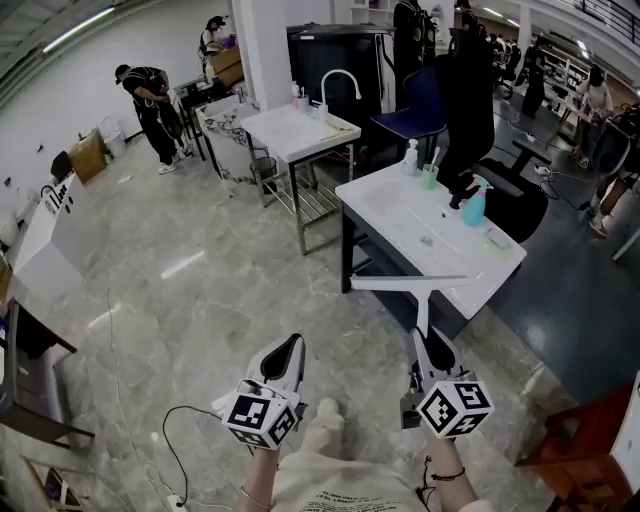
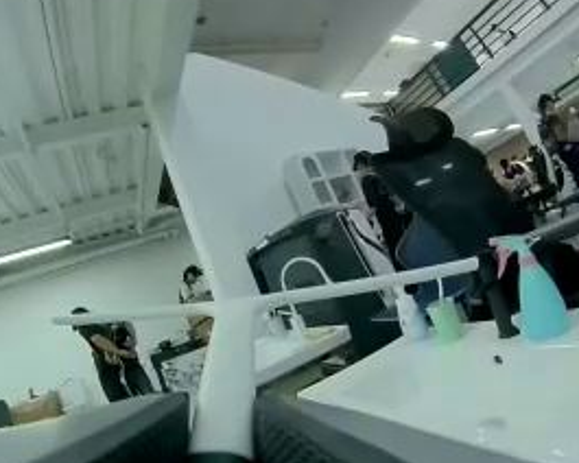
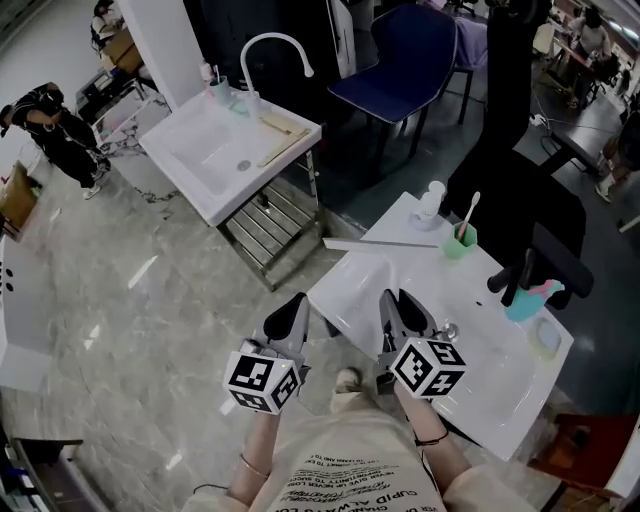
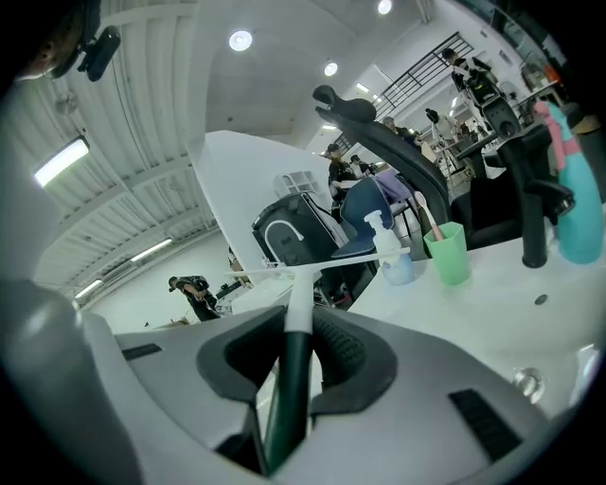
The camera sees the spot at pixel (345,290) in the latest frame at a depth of 1.15 m.
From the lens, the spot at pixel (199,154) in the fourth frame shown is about 1.33 m away.
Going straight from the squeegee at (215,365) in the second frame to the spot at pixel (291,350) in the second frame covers 1.19 m.
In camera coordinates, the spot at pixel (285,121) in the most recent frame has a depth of 5.05 m.
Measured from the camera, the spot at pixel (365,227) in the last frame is 1.09 m away.
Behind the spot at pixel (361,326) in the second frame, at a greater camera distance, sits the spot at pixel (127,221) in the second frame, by 2.66 m.
